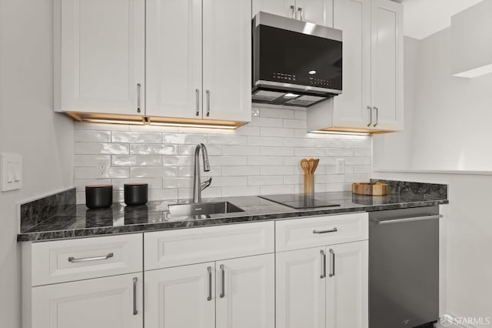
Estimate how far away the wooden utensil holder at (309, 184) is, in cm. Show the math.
Opposite edges: (309, 174), (309, 195)
Actual span: about 18.1 cm
Apparent span = 195 - 174 = 21 px
Focal length: about 260 px
Depth = focal length * actual span / apparent span = 260 * 18.1 / 21 = 224.1 cm
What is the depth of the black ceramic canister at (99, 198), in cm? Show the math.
Opposite edges: (85, 197), (113, 197)
Actual span: about 16.4 cm
Apparent span = 113 - 85 = 28 px
Depth = focal length * actual span / apparent span = 260 * 16.4 / 28 = 152.3 cm
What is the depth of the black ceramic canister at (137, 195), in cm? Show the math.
Opposite edges: (123, 194), (148, 194)
Actual span: about 15.4 cm
Apparent span = 148 - 123 = 25 px
Depth = focal length * actual span / apparent span = 260 * 15.4 / 25 = 160.2 cm
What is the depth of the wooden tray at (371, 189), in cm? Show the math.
Opposite edges: (351, 188), (387, 188)
Actual span: about 29.8 cm
Apparent span = 387 - 351 = 36 px
Depth = focal length * actual span / apparent span = 260 * 29.8 / 36 = 215.2 cm
